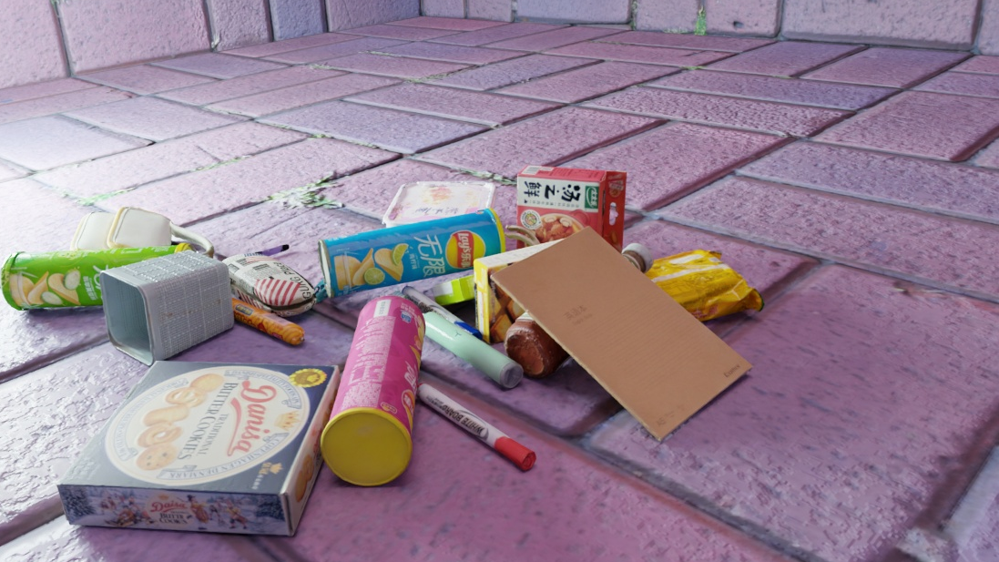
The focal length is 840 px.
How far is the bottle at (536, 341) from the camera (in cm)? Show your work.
Opposite edges: (517, 363), (638, 243)
Actual size parallel to the image plane: about 17.2 cm
Size in the image = sqrt((638 - 517)^2 + (363 - 243)^2) = 170 px
Distance = focal length * actual size / size in the image = 840 * 17.2 / 170 = 85.0 cm
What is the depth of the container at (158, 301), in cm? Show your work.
Opposite edges: (105, 322), (231, 292)
Actual size parallel to the image plane: about 13.9 cm
Size in the image = sqrt((231 - 105)^2 + (322 - 292)^2) = 130 px
Distance = focal length * actual size / size in the image = 840 * 13.9 / 130 = 89.8 cm
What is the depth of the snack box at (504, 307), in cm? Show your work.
Opposite edges: (548, 241), (494, 343)
Actual size parallel to the image plane: about 12.1 cm
Size in the image = sqrt((548 - 494)^2 + (343 - 241)^2) = 115 px
Distance = focal length * actual size / size in the image = 840 * 12.1 / 115 = 88.4 cm
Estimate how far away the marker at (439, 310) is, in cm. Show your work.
Opposite edges: (402, 290), (482, 338)
Actual size parallel to the image plane: about 10.3 cm
Size in the image = sqrt((482 - 402)^2 + (338 - 290)^2) = 93 px
Distance = focal length * actual size / size in the image = 840 * 10.3 / 93 = 93.0 cm
